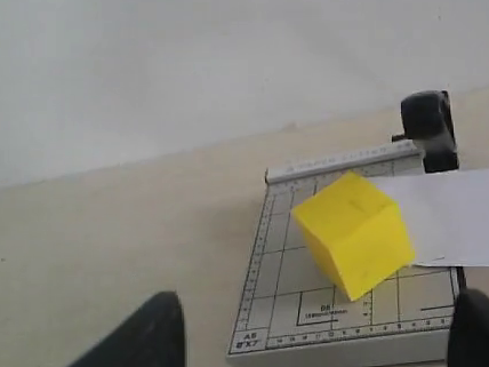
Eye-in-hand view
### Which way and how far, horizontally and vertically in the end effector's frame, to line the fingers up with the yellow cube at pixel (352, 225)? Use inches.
right: 1.1 inches, then down: 3.9 inches

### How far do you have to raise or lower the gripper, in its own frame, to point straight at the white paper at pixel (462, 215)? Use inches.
down: 4.5 inches

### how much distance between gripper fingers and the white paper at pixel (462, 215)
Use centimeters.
35.4 centimeters

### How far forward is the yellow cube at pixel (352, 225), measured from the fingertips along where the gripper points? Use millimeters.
263 millimeters

